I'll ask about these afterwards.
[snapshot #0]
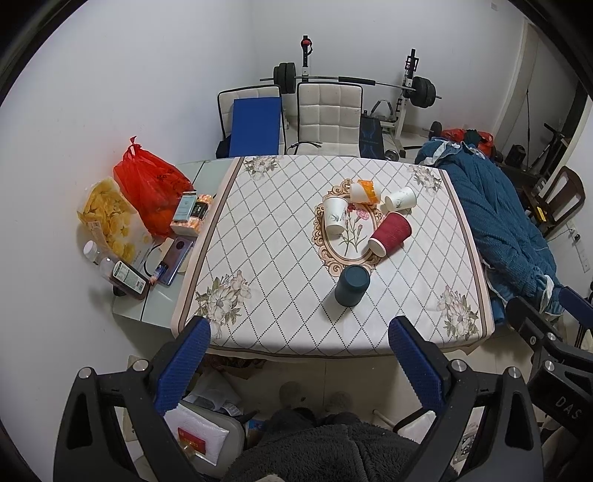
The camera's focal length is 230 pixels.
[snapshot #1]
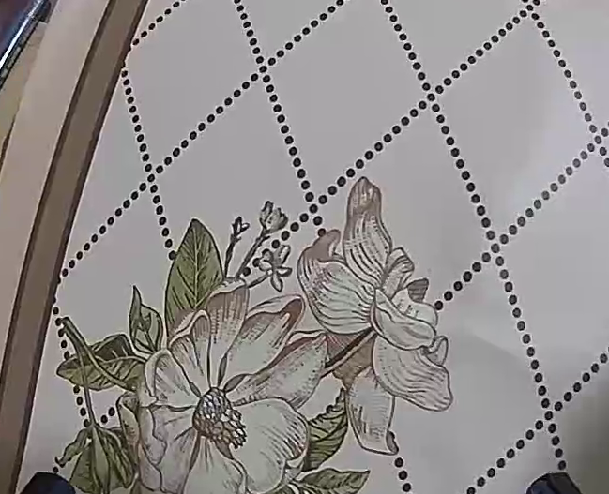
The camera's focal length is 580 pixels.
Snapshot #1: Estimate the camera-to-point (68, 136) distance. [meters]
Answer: 0.232 m
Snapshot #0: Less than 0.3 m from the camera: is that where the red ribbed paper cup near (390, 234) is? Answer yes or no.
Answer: No
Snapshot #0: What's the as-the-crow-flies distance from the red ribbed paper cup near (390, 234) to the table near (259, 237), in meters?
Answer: 0.356 m
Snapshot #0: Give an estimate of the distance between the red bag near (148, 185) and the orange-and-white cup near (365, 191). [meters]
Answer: 0.653 m
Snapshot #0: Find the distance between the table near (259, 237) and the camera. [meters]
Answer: 0.634 m
